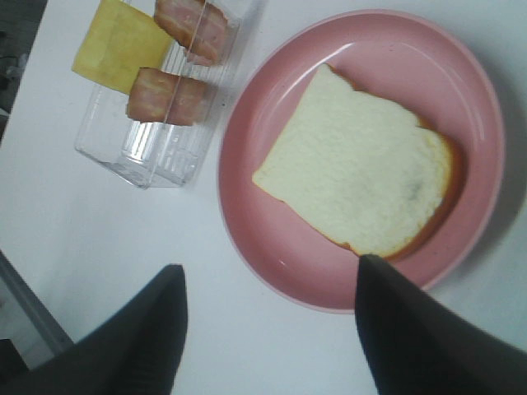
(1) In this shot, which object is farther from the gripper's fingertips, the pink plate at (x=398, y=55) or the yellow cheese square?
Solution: The yellow cheese square
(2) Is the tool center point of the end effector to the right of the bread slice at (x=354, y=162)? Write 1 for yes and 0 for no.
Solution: 0
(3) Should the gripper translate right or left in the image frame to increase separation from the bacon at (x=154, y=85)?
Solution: Right
